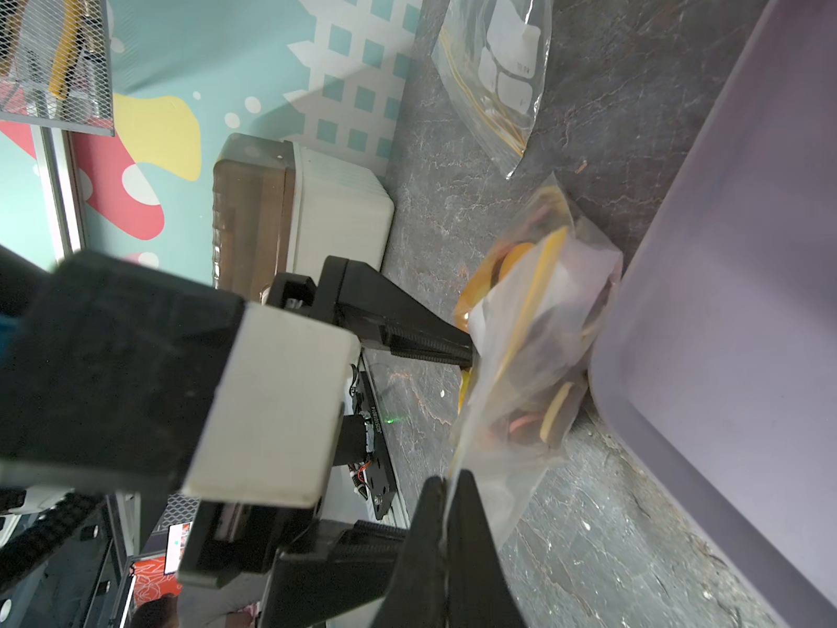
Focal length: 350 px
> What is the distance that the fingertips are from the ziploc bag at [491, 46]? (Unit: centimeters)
26.2
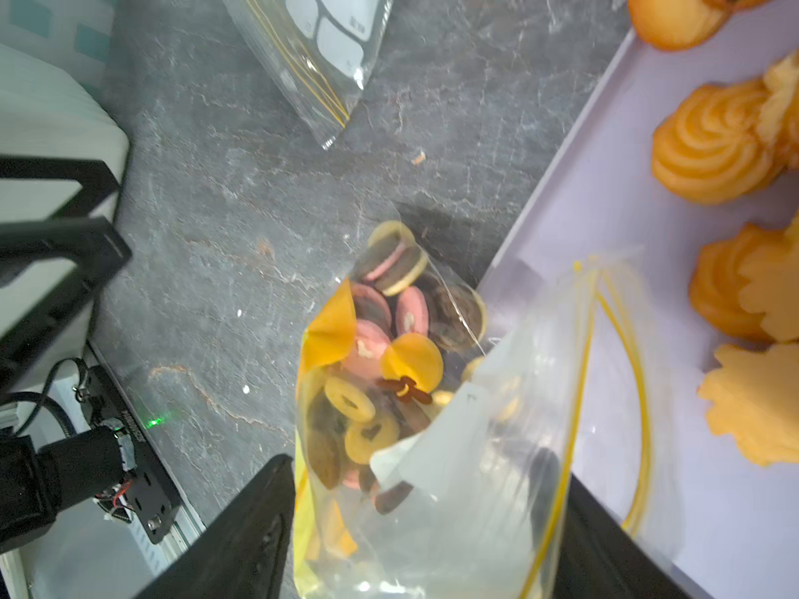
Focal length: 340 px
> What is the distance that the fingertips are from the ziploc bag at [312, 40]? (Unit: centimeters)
21.7
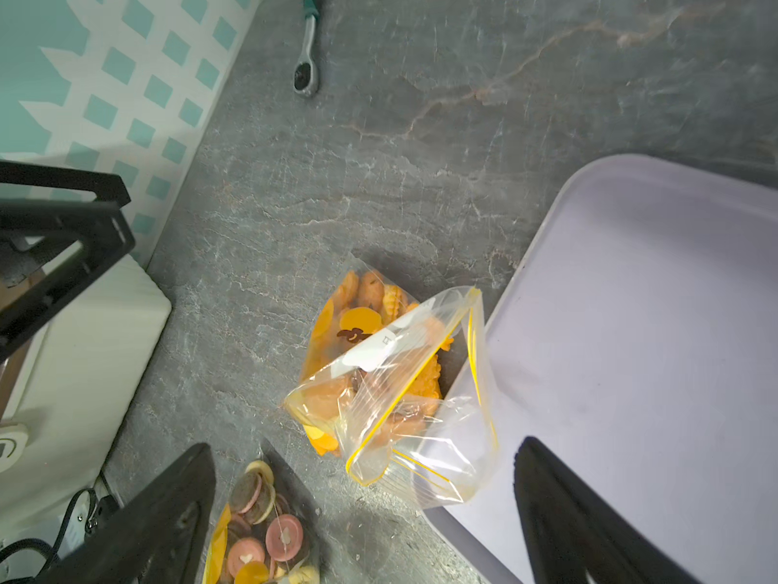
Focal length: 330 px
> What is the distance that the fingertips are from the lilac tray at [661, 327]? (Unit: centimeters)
21.1
